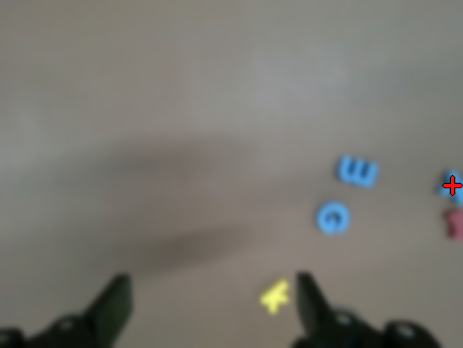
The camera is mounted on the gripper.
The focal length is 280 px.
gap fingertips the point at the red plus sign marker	27.1 cm
